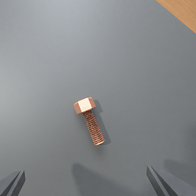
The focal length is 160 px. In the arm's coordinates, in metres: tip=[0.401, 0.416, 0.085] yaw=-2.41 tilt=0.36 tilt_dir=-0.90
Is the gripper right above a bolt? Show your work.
Bolt: at (93, 126)
Where the gripper would land: (85, 155)
Gap right in the picture ≈ 0.006 m
Gap up in the picture ≈ 0.022 m
Picture right, in the arm's axes = (cos(yaw), sin(yaw)) = (cos(-2.41), sin(-2.41)) = (-0.744, -0.668)
Picture up, in the arm's axes = (-sin(yaw), cos(yaw)) = (0.668, -0.744)
Move = gap right × picture right + gap up × picture up = 0.006 × (-0.744, -0.668) + 0.022 × (0.668, -0.744) = (0.010, -0.020) m
New position = tip + move = (0.401, 0.416) + (0.010, -0.020) = (0.411, 0.396) m
Distance to move = √(0.010² + (-0.020)²) = 0.022 m
Lined up (within 0.02 m)? 0.022 ≥ 0.02, so no
